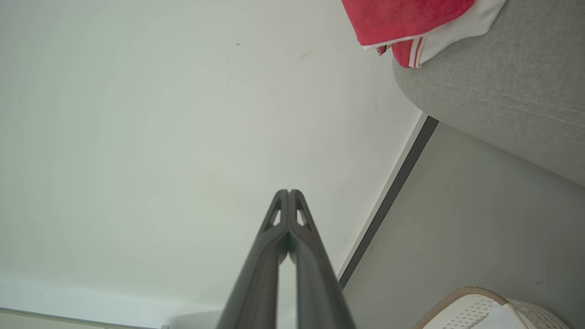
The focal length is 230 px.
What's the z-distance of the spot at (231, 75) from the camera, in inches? 21.9 inches.
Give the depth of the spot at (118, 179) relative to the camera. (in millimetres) 672 millimetres.
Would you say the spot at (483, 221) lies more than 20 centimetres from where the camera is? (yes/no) Yes.
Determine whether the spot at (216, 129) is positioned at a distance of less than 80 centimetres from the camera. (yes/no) Yes.
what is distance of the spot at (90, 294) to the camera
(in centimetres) 89.9 centimetres.
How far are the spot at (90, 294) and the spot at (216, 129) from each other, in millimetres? 943 millimetres.
